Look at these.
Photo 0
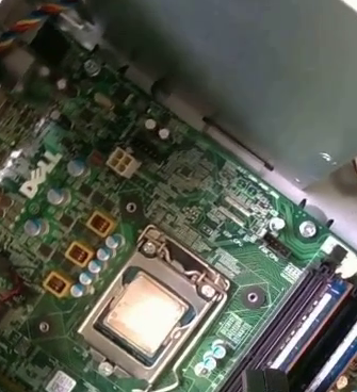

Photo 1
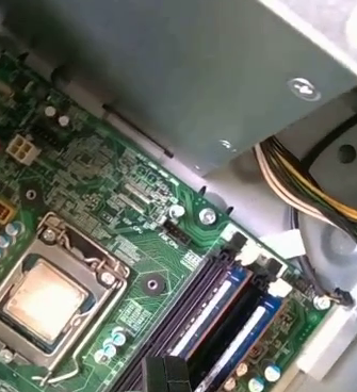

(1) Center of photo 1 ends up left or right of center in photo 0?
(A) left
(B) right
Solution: B
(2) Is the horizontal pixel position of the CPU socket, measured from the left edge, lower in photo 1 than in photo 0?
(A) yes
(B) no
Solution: A
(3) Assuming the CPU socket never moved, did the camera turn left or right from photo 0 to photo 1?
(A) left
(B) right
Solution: B
